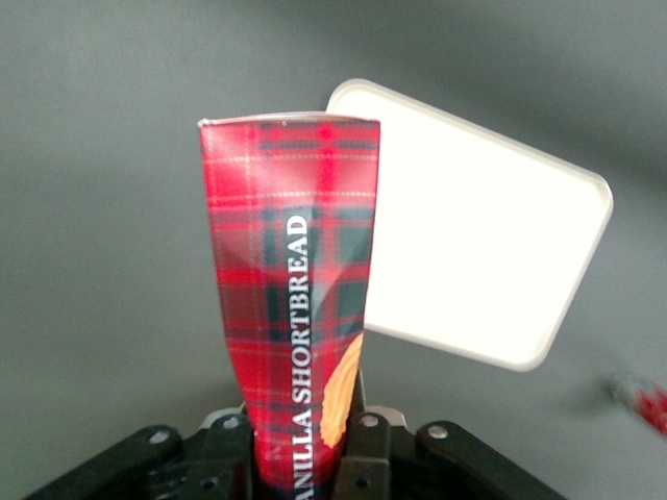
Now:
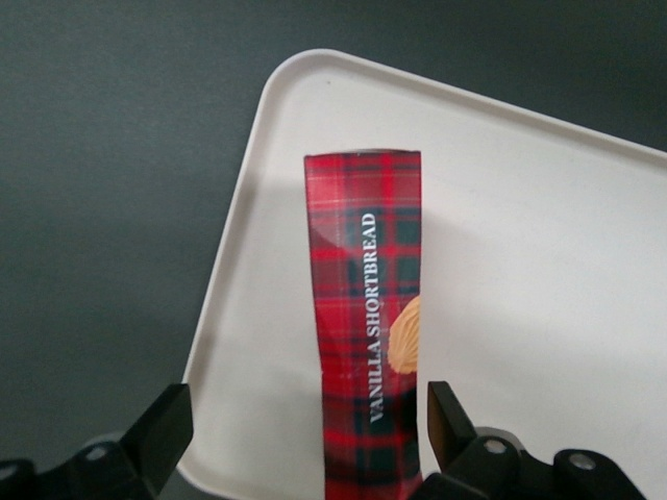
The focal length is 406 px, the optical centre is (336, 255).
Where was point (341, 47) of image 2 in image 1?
[366, 81]
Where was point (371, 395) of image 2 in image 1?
moved
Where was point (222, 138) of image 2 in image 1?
hidden
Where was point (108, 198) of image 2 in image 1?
hidden
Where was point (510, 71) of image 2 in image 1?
[449, 100]
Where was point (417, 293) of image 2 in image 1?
moved
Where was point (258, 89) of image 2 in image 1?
[322, 99]
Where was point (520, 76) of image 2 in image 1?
[454, 103]
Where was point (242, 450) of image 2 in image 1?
hidden
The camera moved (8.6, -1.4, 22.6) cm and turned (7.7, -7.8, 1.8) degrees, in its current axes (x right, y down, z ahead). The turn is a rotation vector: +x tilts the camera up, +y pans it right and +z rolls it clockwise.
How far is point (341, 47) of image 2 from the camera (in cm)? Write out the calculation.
In image 1: (366, 81)
Lens distortion: small
Corrected for the turn = (366, 81) rotated by (-7.7, 7.8, -1.8) degrees = (415, 138)
Shift in y = 138 - 47 = 91 px
Pixels from centre = 138 - 255 = -117 px
Depth = (focal length × move down - pixels from centre × move ahead) / shift = (406 × (-1.4) - (-117) × 22.6) / 91 = (-568.4 - (-2644.2)) / 91 = 2075.8 / 91 = 22.8 cm
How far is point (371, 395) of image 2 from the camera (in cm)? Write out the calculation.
In image 1: it moved, so can't triangulate
Estimated depth ≈ 12.9 cm
